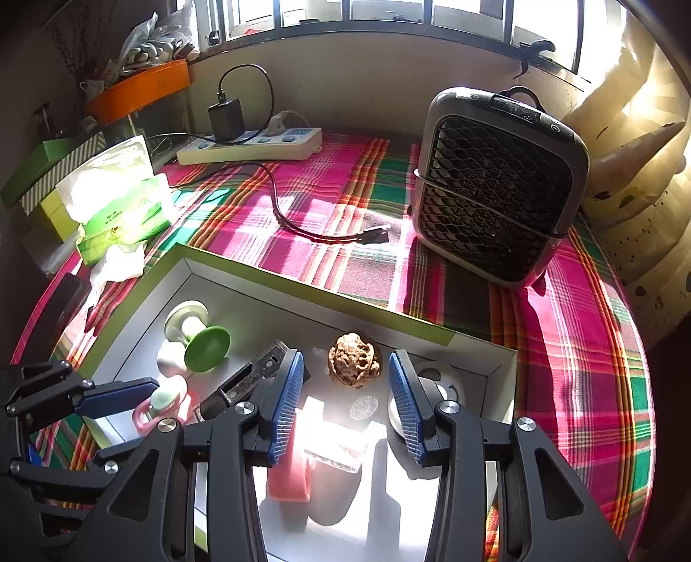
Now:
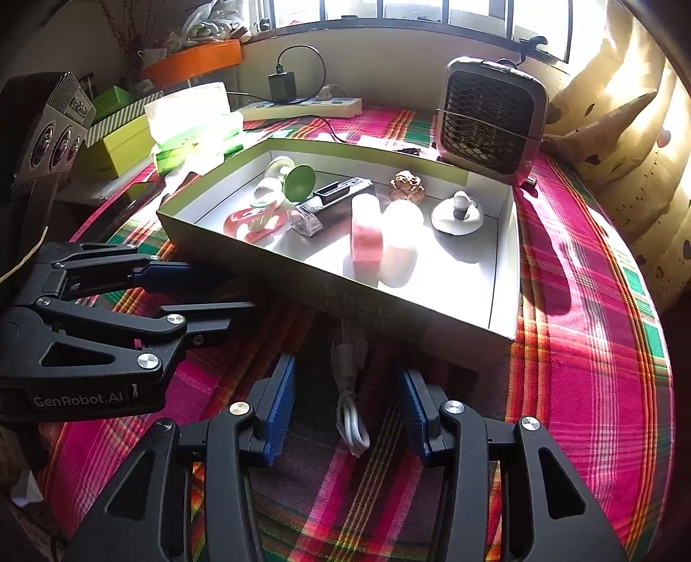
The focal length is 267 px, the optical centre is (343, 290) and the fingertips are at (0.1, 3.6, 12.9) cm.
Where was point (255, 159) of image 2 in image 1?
[169, 272]
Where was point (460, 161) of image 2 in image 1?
[445, 254]
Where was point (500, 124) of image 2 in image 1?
[512, 211]
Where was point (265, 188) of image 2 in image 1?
[167, 362]
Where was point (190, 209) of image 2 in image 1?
[104, 367]
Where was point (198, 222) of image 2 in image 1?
[116, 377]
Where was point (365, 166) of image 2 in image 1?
[301, 304]
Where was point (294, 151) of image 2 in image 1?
[211, 267]
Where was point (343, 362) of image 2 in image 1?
out of view
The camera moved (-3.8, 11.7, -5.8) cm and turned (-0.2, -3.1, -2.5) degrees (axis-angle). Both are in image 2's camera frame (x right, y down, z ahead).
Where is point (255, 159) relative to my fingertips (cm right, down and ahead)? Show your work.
Same point in image 1: (169, 272)
Lens distortion: too large to triangulate
Depth by eye ≈ 23.8 cm
Right of the camera ≈ -9.0 cm
Down from the camera ≈ -13.3 cm
From the fingertips = (right, down, depth) − fingertips = (-9.0, -13.3, 23.8) − (0.1, 3.6, 12.9) = (-9.1, -16.9, 10.9) cm
Would the fingertips close on that exact spot? no
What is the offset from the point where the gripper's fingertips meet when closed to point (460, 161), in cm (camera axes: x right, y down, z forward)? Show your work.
Same point in image 1: (445, 254)
Lens distortion: too large to triangulate
Depth by eye ≈ 24.9 cm
Right of the camera ≈ 12.9 cm
Down from the camera ≈ -14.2 cm
From the fingertips = (right, down, depth) − fingertips = (12.9, -14.2, 24.9) − (0.1, 3.6, 12.9) = (12.8, -17.8, 12.0) cm
Would the fingertips close on that exact spot? no
